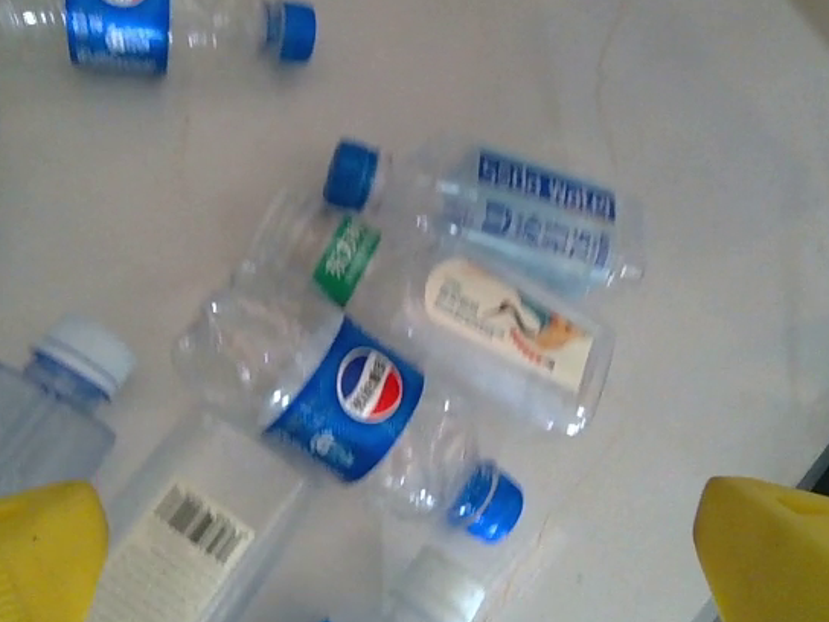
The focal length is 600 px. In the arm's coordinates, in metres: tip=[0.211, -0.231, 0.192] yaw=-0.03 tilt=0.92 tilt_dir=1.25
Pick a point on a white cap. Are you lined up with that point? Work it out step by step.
White cap: at (78, 342)
Where the gripper would land if lowered vertically: (271, 532)
Gap right in the picture: about -0.070 m
Gap up in the picture: about 0.063 m
Picture right, in the arm's axes = (cos(yaw), sin(yaw)) = (cos(-0.03), sin(-0.03)) = (1.000, -0.030)
Picture up, in the arm's axes = (-sin(yaw), cos(yaw)) = (0.030, 1.000)
Move = gap right * picture right + gap up * picture up = -0.070 * (1.000, -0.030) + 0.063 * (0.030, 1.000) = (-0.068, 0.065) m
Goal = tip + move = (0.211, -0.231) + (-0.068, 0.065) = (0.143, -0.166) m
Distance to move = sqrt((-0.068)^2 + 0.065^2) = 0.094 m
Lined up (within 0.02 m)? 0.094 >= 0.02, so no
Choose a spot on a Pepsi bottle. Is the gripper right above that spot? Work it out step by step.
Pepsi bottle: at (329, 391)
Where the gripper would land if lowered vertically: (271, 532)
Gap right in the picture: about 0.018 m
Gap up in the picture: about 0.049 m
Picture right, in the arm's axes = (cos(yaw), sin(yaw)) = (cos(-0.03), sin(-0.03)) = (1.000, -0.030)
Picture up, in the arm's axes = (-sin(yaw), cos(yaw)) = (0.030, 1.000)
Move = gap right * picture right + gap up * picture up = 0.018 * (1.000, -0.030) + 0.049 * (0.030, 1.000) = (0.019, 0.048) m
Goal = tip + move = (0.211, -0.231) + (0.019, 0.048) = (0.230, -0.183) m
Distance to move = sqrt(0.019^2 + 0.048^2) = 0.052 m
Lined up (within 0.02 m)? 0.052 >= 0.02, so no
